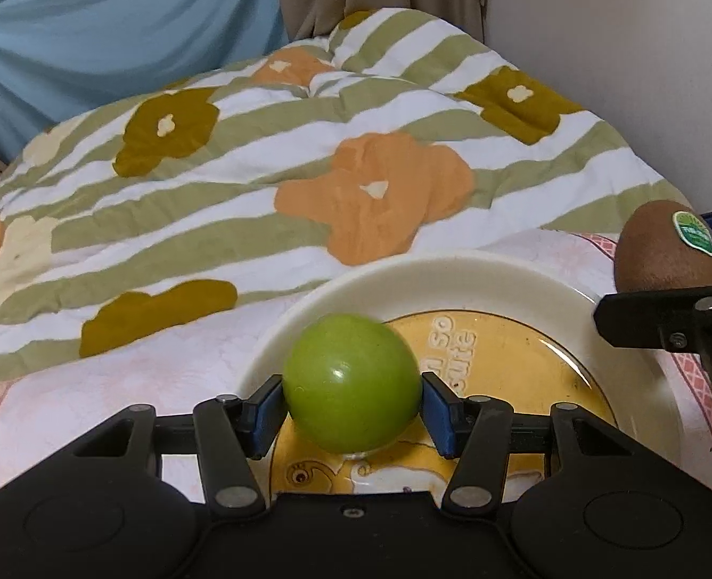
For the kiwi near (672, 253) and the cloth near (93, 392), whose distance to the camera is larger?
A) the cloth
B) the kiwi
A
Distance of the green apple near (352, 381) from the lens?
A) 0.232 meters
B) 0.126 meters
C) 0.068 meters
B
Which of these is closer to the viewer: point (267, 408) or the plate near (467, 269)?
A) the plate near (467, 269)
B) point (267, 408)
B
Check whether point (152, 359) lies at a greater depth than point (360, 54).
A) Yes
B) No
B
